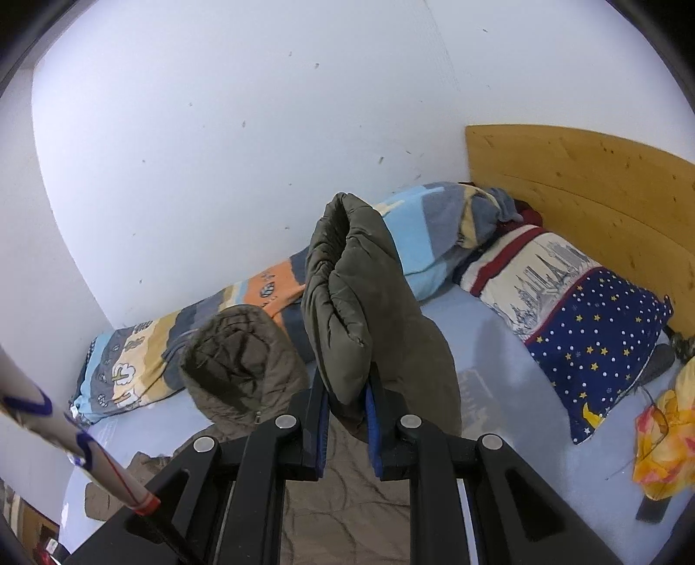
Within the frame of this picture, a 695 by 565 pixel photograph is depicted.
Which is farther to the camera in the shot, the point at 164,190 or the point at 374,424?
the point at 164,190

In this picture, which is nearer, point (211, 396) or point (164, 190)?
point (211, 396)

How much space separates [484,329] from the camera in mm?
550

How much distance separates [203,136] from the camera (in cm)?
74.1

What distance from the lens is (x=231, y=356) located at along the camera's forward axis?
53.6cm

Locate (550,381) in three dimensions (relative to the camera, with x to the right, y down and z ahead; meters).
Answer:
(0.393, 0.155, 0.378)

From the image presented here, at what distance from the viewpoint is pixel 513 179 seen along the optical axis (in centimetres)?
72.8

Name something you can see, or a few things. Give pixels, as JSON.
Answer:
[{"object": "yellow-red cloth", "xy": [664, 443]}, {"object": "white pole", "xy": [65, 434]}, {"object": "star-print pillow", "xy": [586, 321]}, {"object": "wooden headboard", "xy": [586, 183]}]

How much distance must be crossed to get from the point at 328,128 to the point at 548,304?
2.892ft

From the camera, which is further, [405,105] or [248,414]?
[405,105]

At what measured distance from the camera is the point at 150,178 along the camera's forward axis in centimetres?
76.0

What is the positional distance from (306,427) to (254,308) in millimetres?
458

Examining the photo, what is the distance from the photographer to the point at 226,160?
2.654 feet

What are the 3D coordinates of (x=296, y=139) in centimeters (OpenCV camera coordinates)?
(-16.8, -57.3, 82.5)

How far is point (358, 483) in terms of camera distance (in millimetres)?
332

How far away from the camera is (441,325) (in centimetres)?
60.7

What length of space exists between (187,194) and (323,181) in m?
0.526

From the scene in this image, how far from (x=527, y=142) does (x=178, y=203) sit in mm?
1247
